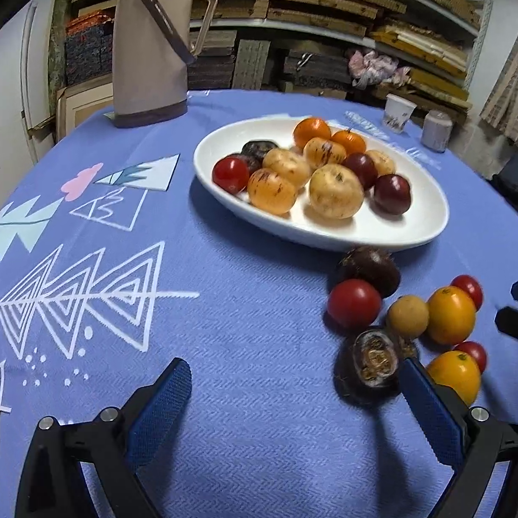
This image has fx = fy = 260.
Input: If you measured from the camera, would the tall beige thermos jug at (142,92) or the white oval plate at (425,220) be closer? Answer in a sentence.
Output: Of the tall beige thermos jug at (142,92) and the white oval plate at (425,220), the camera is closer to the white oval plate.
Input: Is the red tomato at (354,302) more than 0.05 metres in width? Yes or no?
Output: No.
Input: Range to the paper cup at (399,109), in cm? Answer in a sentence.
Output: From the lens, the paper cup at (399,109) is about 46.2 centimetres away.
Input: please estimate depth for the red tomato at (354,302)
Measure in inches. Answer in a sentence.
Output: The red tomato at (354,302) appears at a camera distance of 5.5 inches.
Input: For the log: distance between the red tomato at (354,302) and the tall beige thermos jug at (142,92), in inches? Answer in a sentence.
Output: The segment joining the red tomato at (354,302) and the tall beige thermos jug at (142,92) has a length of 19.3 inches.
